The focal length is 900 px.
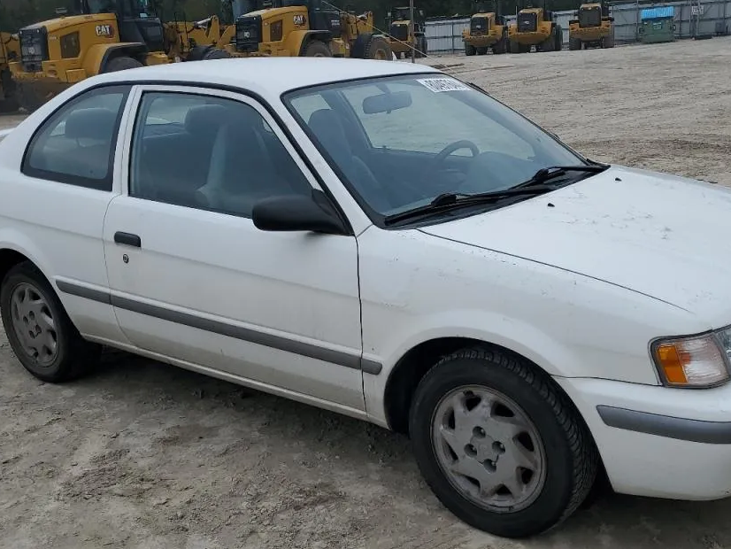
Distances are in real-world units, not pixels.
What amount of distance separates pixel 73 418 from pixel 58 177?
117cm

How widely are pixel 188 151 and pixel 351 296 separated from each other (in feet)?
3.83

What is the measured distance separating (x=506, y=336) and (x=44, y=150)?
9.28 ft

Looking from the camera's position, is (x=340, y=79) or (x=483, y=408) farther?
(x=340, y=79)

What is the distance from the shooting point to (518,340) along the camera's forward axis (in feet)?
9.32

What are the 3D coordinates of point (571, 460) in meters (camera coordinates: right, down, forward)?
(0.66, 0.59, 2.83)

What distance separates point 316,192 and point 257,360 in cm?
76

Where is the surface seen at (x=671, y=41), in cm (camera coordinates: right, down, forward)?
(1446, -1102, 4204)

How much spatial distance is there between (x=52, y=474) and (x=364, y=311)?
1619 mm

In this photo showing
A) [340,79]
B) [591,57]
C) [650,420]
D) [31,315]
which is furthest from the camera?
[591,57]

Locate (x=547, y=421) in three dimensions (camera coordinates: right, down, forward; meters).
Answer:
(0.58, 0.47, 2.84)

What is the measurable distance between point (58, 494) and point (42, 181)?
1613mm

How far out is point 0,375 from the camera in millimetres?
5010

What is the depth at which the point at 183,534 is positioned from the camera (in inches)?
131

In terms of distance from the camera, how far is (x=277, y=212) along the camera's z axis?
3.28m

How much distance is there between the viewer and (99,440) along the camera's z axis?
4.13m

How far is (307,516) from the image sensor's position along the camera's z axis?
3371mm

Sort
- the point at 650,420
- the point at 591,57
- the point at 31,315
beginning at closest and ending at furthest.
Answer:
the point at 650,420
the point at 31,315
the point at 591,57

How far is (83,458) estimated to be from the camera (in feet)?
13.0

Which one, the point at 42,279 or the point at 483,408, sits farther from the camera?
the point at 42,279

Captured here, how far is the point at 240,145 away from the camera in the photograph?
3773mm

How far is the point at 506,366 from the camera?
2.91m

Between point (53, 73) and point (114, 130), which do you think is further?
point (53, 73)
